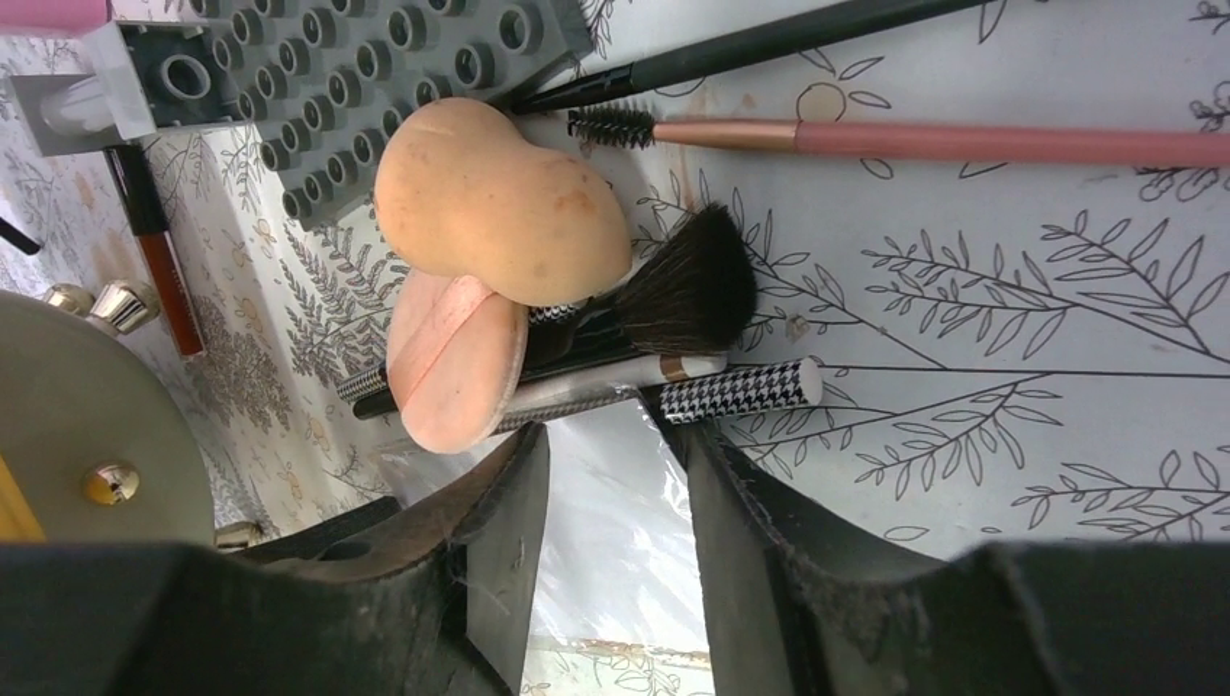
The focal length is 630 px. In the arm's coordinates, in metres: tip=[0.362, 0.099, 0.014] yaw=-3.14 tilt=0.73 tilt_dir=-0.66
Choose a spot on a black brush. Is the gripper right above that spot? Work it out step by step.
Black brush: pixel (680, 311)
Going straight down, the gripper lands at: (641, 413)
Gap right in the picture ≈ 0.015 m
Gap up in the picture ≈ 0.033 m
Picture right, in the arm's axes = (cos(yaw), sin(yaw)) = (cos(-3.14), sin(-3.14)) = (-1.000, -0.002)
Picture up, in the arm's axes = (-sin(yaw), cos(yaw)) = (0.002, -1.000)
Move = gap right × picture right + gap up × picture up = 0.015 × (-1.000, -0.002) + 0.033 × (0.002, -1.000) = (-0.015, -0.033) m
Target = tip + move = (0.362, 0.099) + (-0.015, -0.033) = (0.347, 0.066) m
Distance to move = √((-0.015)² + (-0.033)²) = 0.036 m
Lined up (within 0.02 m)? 0.036 ≥ 0.02, so no
